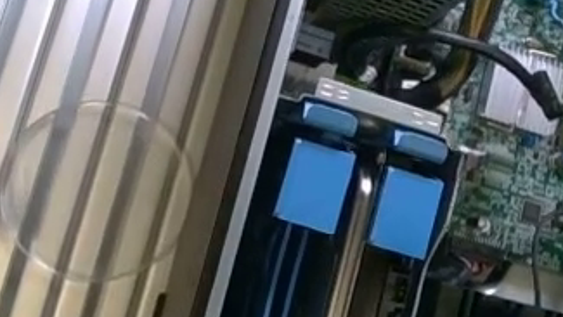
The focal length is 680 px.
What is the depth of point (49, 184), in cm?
35.3
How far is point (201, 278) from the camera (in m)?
0.196
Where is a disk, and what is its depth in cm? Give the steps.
Pixel: (97, 193)
Edges: (55, 273), (137, 110)
Apparent size = √((137 − 55)² + (273 − 110)²) = 182 px
Actual size ≈ 9.4 cm
Depth = focal length × actual size / apparent size = 680 × 9.4 / 182 = 35.1 cm
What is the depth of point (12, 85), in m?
0.353
